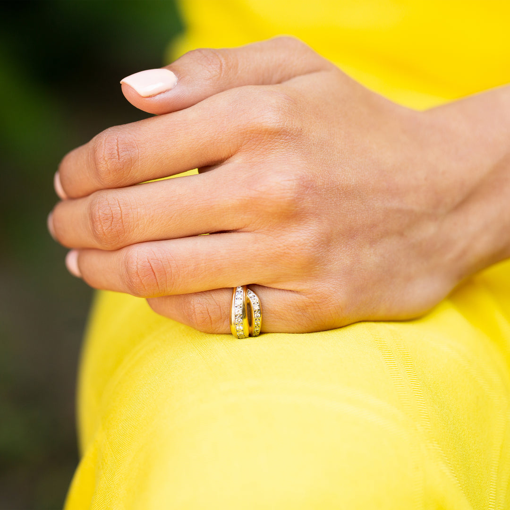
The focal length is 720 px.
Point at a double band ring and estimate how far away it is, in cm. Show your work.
Location: (245, 313)
Edge pixels: (243, 285), (246, 337)
Size in pixels = sqrt((246 - 243)^2 + (337 - 285)^2) = 52 px
Physical size: about 1.8 cm
Depth = focal length * physical size / size in pixels = 720 * 1.8 / 52 = 24.9 cm
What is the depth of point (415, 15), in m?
0.315
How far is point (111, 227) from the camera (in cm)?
24.1
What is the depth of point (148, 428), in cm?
21.7
